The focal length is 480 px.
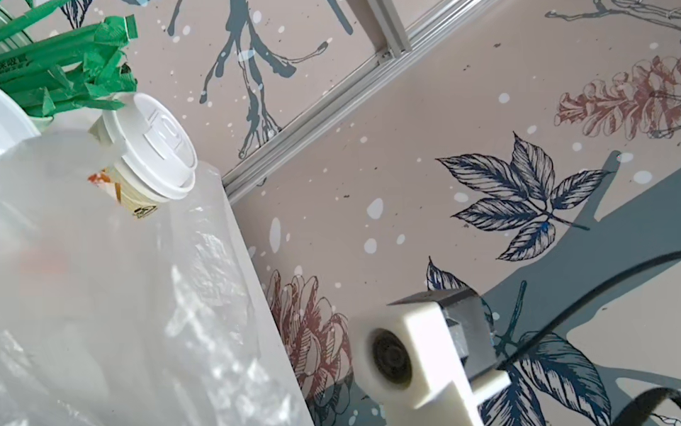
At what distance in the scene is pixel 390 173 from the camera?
0.854 metres

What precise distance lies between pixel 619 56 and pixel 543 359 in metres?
0.409

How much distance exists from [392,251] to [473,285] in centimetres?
13.2

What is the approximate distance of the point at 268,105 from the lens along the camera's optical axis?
2.917 ft

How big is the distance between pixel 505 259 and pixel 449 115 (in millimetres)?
245

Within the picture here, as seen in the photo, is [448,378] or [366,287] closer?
[448,378]

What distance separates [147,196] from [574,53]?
0.691 m

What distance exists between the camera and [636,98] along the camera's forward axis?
0.731 meters

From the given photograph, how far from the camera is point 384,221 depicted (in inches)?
32.71

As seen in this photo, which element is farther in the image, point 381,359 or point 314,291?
point 314,291

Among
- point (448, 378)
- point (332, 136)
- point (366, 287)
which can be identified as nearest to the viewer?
point (448, 378)

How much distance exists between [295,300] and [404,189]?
0.860 feet

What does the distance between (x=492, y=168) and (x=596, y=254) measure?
6.81 inches

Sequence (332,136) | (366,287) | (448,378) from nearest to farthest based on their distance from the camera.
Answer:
1. (448,378)
2. (366,287)
3. (332,136)

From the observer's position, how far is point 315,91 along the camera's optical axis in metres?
0.917

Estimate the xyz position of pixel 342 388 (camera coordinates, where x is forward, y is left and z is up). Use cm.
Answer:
(78.5, 0.2, -26.4)

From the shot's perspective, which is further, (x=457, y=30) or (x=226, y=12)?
(x=457, y=30)

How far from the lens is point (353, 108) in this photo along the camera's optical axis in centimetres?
93.1

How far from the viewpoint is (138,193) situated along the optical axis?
327mm

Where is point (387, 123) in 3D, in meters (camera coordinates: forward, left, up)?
(0.889, -0.077, 0.149)

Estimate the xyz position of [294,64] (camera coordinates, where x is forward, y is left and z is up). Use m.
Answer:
(0.846, 0.086, 0.245)

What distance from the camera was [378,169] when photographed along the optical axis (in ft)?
2.845

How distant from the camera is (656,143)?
0.703 meters
